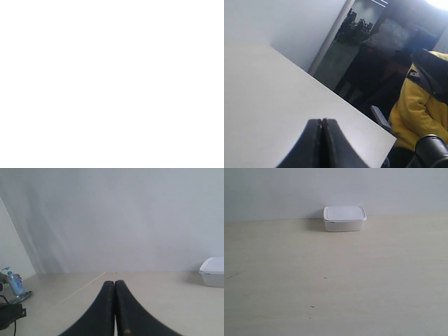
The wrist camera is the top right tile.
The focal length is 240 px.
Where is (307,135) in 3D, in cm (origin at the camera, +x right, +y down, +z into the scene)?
(-1.1, 2.0, 9.7)

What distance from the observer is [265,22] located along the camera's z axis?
1.050 meters

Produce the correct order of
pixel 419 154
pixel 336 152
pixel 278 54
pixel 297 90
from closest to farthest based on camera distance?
pixel 336 152
pixel 419 154
pixel 297 90
pixel 278 54

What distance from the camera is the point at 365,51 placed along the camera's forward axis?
253.6 centimetres

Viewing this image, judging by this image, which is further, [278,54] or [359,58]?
[359,58]

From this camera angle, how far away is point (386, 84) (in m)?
1.539

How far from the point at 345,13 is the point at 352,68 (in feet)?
3.463

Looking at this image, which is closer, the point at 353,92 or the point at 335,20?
the point at 335,20

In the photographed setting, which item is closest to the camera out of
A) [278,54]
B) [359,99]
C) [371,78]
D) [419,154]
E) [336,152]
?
[336,152]

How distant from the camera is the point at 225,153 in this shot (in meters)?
0.420

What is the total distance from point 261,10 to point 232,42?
0.182 m

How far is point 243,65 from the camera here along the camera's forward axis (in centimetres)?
78.7

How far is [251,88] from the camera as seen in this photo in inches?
26.70

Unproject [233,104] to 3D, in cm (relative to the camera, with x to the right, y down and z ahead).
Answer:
(-23.8, 4.8, 55.9)

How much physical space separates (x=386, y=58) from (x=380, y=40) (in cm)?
18.9

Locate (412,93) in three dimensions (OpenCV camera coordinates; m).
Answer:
(0.372, 0.042, 1.224)

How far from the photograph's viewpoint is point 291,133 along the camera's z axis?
58.4cm

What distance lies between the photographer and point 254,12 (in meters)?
0.961

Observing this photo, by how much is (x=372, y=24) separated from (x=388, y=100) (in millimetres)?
1239

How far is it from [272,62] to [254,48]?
0.380ft

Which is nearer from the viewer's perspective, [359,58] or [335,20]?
[335,20]

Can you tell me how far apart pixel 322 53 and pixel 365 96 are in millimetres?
427

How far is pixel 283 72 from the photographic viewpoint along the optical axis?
92.2cm
